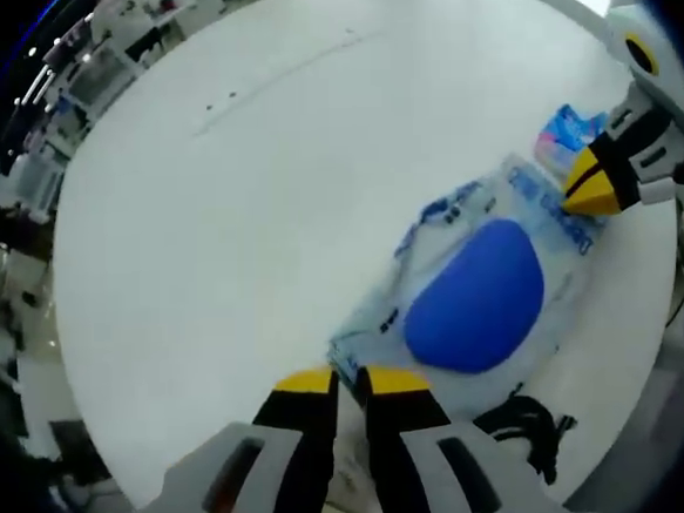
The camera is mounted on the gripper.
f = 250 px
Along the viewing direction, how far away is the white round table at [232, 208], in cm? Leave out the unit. 18.8
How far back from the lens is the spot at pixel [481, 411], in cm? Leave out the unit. 11.4
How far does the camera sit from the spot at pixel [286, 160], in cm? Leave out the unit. 19.3
